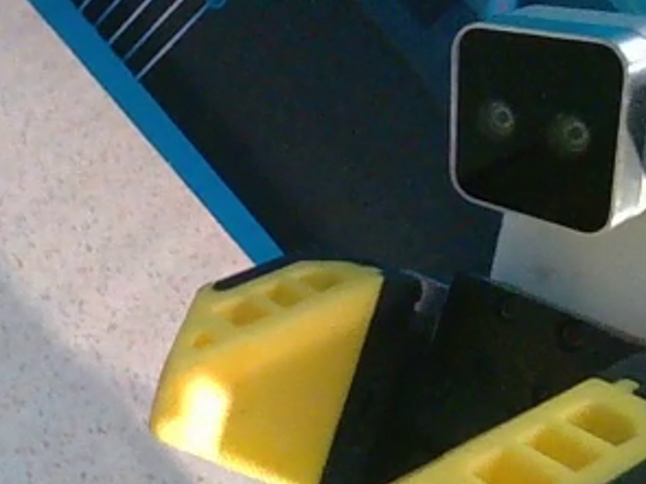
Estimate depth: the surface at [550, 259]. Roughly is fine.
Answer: 0.21 metres
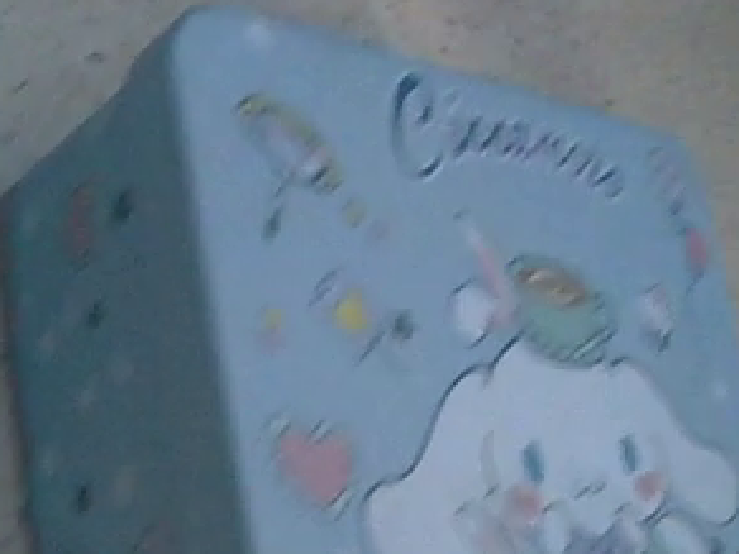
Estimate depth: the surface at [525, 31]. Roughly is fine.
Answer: 0.40 metres
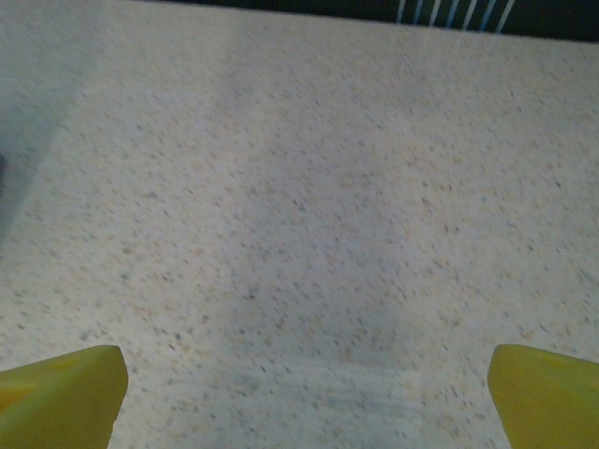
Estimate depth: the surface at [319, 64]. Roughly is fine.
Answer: 0.35 metres
